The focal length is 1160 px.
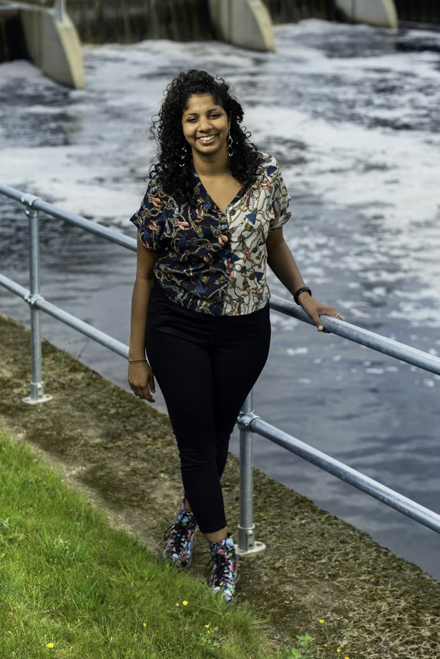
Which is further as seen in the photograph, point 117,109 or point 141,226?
point 117,109

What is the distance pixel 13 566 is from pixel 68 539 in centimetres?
30

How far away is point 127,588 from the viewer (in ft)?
11.4

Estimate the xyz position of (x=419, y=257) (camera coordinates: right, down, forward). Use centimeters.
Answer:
(203, -73, 1176)

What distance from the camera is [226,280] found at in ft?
10.7

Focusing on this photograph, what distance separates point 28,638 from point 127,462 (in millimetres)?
1652

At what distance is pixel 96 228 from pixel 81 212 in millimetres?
9802

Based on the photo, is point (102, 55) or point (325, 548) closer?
point (325, 548)

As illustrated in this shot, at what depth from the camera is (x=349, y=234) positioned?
41.7ft

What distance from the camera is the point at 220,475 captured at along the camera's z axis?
3.64 metres

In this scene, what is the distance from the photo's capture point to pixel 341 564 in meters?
3.87

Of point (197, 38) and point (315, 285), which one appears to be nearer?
point (315, 285)

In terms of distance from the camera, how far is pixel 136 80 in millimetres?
25550

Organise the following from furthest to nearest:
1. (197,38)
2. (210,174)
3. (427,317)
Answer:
(197,38) → (427,317) → (210,174)

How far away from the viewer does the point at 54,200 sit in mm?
14558

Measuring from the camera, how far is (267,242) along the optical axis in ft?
11.3

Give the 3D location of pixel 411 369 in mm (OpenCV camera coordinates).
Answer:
(1453, 305, 8835)

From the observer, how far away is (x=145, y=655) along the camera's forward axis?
3.09m

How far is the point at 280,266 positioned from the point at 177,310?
0.38 meters

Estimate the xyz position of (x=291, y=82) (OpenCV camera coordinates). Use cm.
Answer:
(159, -552, 2562)

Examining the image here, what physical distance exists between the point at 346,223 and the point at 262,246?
10.0 metres

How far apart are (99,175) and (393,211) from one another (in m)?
4.45

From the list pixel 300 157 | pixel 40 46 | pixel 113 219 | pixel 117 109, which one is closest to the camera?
pixel 113 219
